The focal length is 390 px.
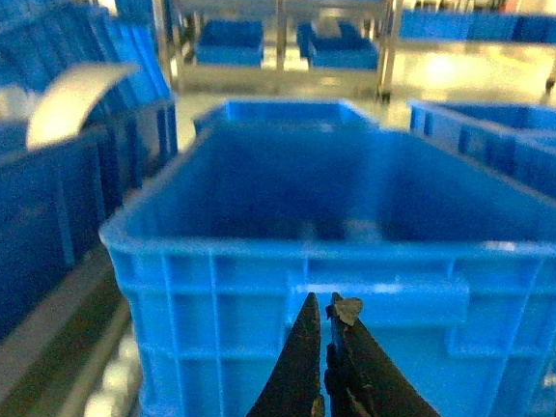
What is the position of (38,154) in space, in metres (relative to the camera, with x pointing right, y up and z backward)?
(-0.252, 0.056, -0.419)

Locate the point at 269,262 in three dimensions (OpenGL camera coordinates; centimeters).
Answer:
(-0.4, -3.0, -21.4)

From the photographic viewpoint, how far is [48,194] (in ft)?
1.472

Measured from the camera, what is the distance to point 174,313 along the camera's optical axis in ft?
0.741

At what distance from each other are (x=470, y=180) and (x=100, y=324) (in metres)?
0.419

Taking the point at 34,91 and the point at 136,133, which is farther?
the point at 136,133

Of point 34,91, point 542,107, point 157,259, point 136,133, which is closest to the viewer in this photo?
point 157,259

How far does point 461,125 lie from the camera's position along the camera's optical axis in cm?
71.7

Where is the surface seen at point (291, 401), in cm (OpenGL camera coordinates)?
(0.2, -3.2, -6.3)

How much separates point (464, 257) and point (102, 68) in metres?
0.565

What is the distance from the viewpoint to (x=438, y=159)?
480 millimetres

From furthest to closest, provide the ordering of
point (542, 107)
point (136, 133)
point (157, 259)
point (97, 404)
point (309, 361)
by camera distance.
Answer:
point (542, 107)
point (136, 133)
point (97, 404)
point (157, 259)
point (309, 361)

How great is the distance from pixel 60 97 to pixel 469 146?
663 mm

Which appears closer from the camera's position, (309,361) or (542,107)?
(309,361)

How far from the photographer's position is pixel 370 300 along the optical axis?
0.212 metres

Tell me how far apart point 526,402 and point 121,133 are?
26.13 inches

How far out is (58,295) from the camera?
415 millimetres

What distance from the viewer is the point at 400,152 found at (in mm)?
601

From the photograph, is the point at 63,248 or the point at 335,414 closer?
the point at 335,414

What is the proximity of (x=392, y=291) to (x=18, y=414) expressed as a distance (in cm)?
29.8

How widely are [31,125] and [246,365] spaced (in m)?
0.493

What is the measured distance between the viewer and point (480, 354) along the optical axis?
0.241 metres

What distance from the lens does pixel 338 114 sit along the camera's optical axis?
3.314 feet
